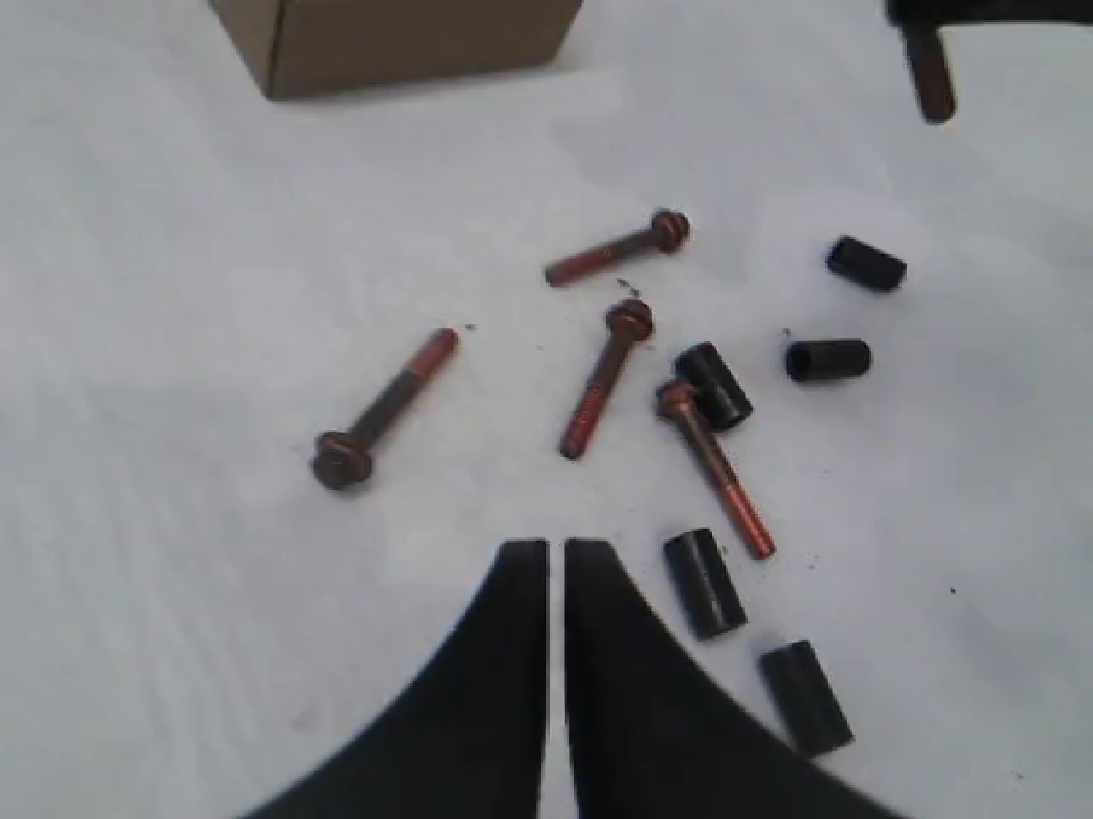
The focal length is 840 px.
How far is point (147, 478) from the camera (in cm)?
24.7
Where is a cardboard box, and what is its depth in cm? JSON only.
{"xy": [301, 46], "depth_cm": 32.5}
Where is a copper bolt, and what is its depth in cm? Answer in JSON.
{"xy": [666, 234], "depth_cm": 37.1}
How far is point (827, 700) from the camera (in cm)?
27.4
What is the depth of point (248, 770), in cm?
21.8
